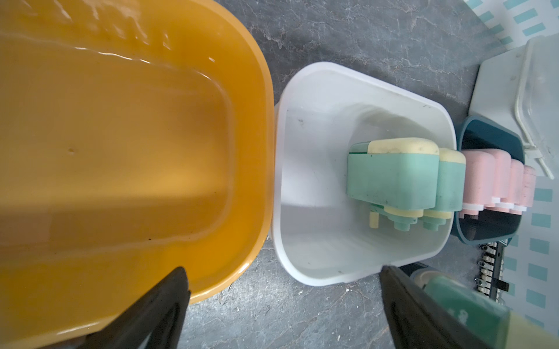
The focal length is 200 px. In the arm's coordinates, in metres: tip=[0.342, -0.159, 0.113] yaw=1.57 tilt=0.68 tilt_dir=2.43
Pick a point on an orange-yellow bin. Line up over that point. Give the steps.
Orange-yellow bin: at (136, 97)
Spot straight below the gripper: (257, 254)
Offset right in the picture ≈ -0.073 m
Offset up in the picture ≈ 0.102 m
Picture right, in the arm's axes = (cos(yaw), sin(yaw)) = (cos(1.57), sin(1.57)) = (0.001, 1.000)
Picture up, in the arm's axes = (-sin(yaw), cos(yaw)) = (-1.000, 0.001)
Move = offset right · picture right + offset up · picture up = -0.073 · (0.001, 1.000) + 0.102 · (-1.000, 0.001) = (-0.102, -0.073) m
New position = tip + move = (0.342, -0.159) + (-0.102, -0.073) = (0.240, -0.232) m
Length of the move = √((-0.102)² + (-0.073)²) = 0.125 m
Lined up already (within 0.02 m)? 0.125 ≥ 0.02, so no
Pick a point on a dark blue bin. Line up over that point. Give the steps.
Dark blue bin: at (480, 133)
Spot straight below the gripper: (257, 254)
Offset right in the picture ≈ 0.394 m
Offset up in the picture ≈ 0.109 m
Picture right, in the arm's axes = (cos(yaw), sin(yaw)) = (cos(1.57), sin(1.57)) = (0.001, 1.000)
Picture up, in the arm's axes = (-sin(yaw), cos(yaw)) = (-1.000, 0.001)
Move = offset right · picture right + offset up · picture up = 0.394 · (0.001, 1.000) + 0.109 · (-1.000, 0.001) = (-0.109, 0.394) m
New position = tip + move = (0.342, -0.159) + (-0.109, 0.394) = (0.233, 0.235) m
Length of the move = √((-0.109)² + 0.394²) = 0.409 m
Lined up already (within 0.02 m)? 0.409 ≥ 0.02, so no
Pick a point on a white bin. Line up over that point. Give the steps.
White bin: at (338, 108)
Spot straight below the gripper: (257, 254)
Offset right in the picture ≈ 0.115 m
Offset up in the picture ≈ 0.118 m
Picture right, in the arm's axes = (cos(yaw), sin(yaw)) = (cos(1.57), sin(1.57)) = (0.001, 1.000)
Picture up, in the arm's axes = (-sin(yaw), cos(yaw)) = (-1.000, 0.001)
Move = offset right · picture right + offset up · picture up = 0.115 · (0.001, 1.000) + 0.118 · (-1.000, 0.001) = (-0.118, 0.115) m
New position = tip + move = (0.342, -0.159) + (-0.118, 0.115) = (0.224, -0.044) m
Length of the move = √((-0.118)² + 0.115²) = 0.165 m
Lined up already (within 0.02 m)? 0.165 ≥ 0.02, so no
